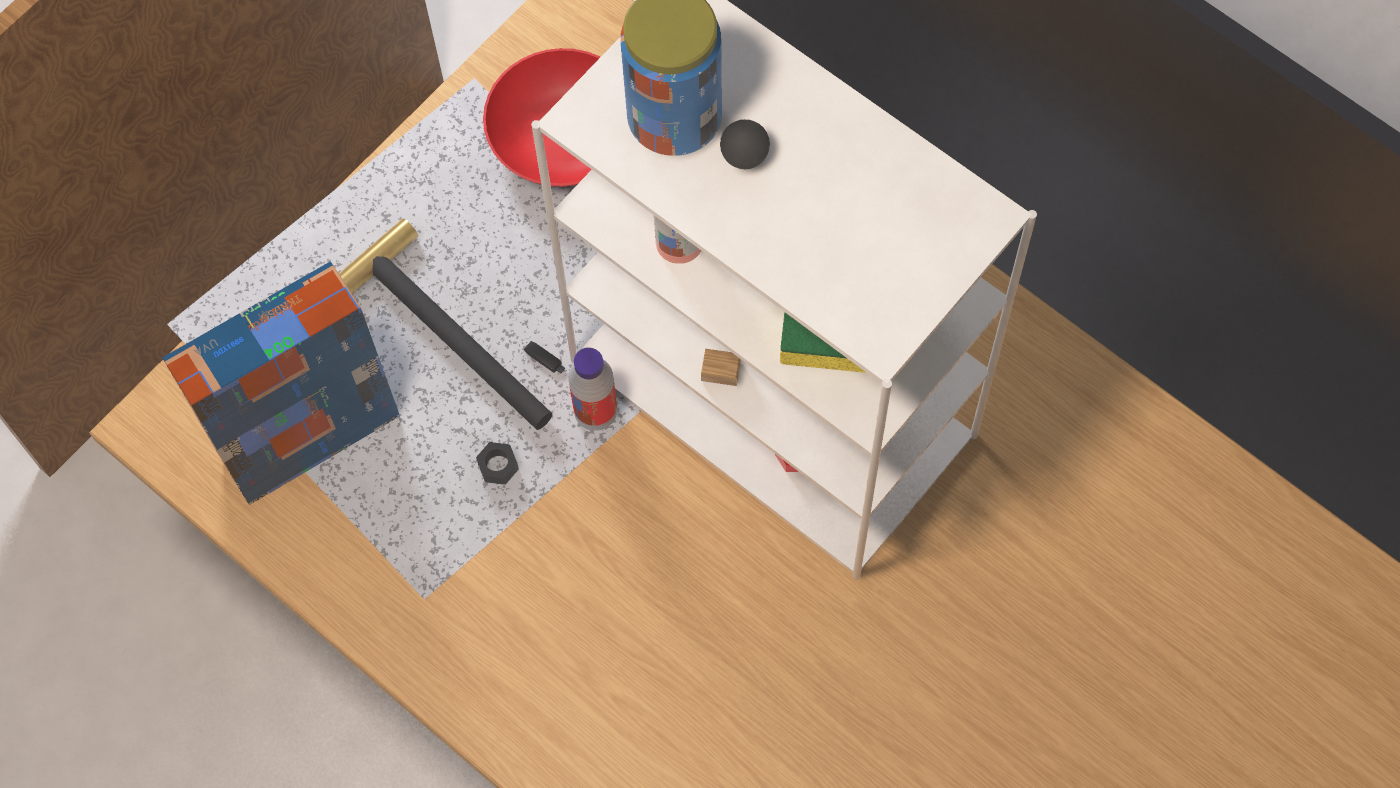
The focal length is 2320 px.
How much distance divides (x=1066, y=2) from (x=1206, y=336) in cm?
50.2

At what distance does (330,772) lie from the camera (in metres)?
3.04

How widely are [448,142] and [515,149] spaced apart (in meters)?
0.08

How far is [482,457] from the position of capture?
8.045ft

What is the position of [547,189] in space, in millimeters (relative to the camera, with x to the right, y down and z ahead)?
(-140, -188, 2136)

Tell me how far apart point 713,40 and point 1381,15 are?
73.75 inches

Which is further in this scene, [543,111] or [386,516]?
[543,111]

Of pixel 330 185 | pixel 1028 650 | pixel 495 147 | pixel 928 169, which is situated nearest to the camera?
pixel 928 169

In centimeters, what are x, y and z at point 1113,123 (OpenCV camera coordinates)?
(42.6, -27.9, 239.4)

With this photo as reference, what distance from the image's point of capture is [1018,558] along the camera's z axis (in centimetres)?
242.4

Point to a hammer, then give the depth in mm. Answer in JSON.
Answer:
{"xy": [438, 318], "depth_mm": 2508}

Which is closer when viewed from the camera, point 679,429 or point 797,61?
point 797,61

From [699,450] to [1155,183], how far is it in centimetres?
55.4

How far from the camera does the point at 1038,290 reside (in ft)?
9.24

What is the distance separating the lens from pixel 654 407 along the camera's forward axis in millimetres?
2484

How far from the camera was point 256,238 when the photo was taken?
10.643ft

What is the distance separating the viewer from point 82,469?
3.20m

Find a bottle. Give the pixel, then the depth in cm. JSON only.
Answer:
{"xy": [592, 390], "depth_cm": 238.9}

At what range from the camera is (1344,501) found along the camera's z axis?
2679 millimetres
